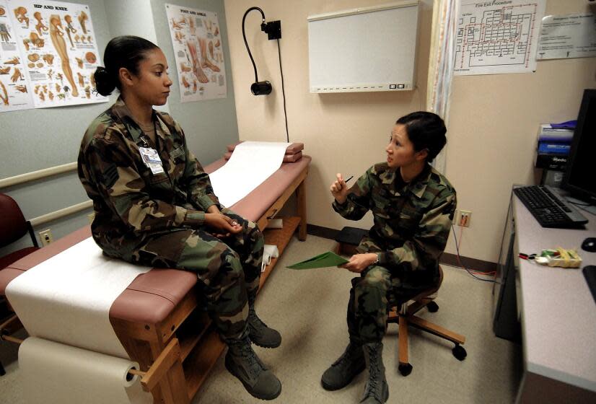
Which is the far one, the computer keyboard at [550, 207] or the articulating wall lamp at [270, 34]?
The articulating wall lamp.
Compare the depth of the surface at [53, 156] and the cable on wall at [283, 91]. Which is farther?
The cable on wall at [283, 91].
How far do you reckon the articulating wall lamp at [270, 34] is from the computer keyboard at [550, 207]? [centimeters] No need to be exact. Spell it out.
One hundred seventy-one centimetres.
Can you tell how far the surface at [482, 339] is from the camera? [centimeters] No need to be exact. Spell it out.
One hundred sixty-nine centimetres.
Is the surface at [276, 48] more in the foreground than the surface at [378, 174]? (yes/no)
No.
